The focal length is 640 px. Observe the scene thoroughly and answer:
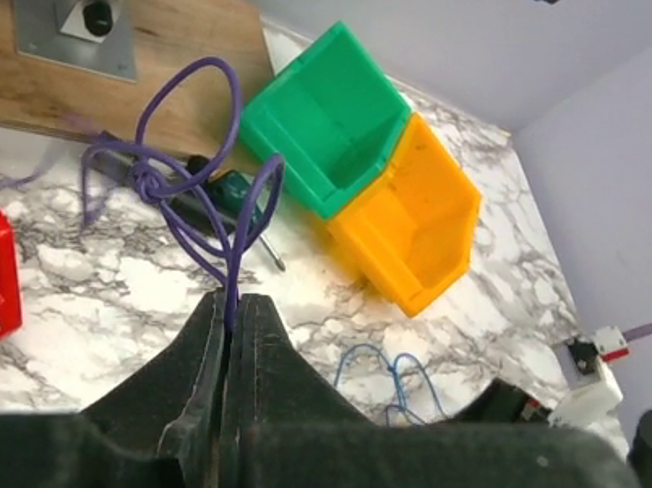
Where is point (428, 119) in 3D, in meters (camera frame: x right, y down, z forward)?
(0.137, -0.169, 0.871)

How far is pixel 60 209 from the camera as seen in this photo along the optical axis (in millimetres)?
429

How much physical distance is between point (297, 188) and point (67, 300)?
223mm

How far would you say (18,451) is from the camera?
0.032 metres

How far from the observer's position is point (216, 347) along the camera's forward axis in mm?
105

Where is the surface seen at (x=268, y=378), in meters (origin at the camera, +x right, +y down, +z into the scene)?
(-0.008, 0.019, 0.092)

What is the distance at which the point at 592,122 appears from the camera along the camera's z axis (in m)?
0.967

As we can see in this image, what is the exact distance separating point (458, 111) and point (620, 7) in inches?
9.53

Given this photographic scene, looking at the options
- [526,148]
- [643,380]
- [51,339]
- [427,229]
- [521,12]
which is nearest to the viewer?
[51,339]

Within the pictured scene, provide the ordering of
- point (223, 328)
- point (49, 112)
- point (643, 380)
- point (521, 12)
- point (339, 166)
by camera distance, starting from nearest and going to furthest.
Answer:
point (223, 328)
point (49, 112)
point (339, 166)
point (521, 12)
point (643, 380)

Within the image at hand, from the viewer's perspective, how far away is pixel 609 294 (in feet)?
2.984

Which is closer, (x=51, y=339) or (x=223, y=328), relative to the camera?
(x=223, y=328)

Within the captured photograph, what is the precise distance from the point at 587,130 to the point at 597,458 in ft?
3.356

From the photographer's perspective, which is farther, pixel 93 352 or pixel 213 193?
pixel 213 193

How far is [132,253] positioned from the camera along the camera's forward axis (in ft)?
1.491

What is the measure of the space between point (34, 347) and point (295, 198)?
0.900 feet

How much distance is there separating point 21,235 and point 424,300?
1.131ft

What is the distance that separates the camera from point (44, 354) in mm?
378

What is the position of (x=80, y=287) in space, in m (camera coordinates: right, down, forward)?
(-0.165, 0.029, 0.414)

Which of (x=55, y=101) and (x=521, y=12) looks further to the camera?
(x=521, y=12)

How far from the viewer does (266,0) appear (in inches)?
27.79

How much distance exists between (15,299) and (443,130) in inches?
26.38

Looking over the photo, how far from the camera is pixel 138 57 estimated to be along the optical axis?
20.86 inches
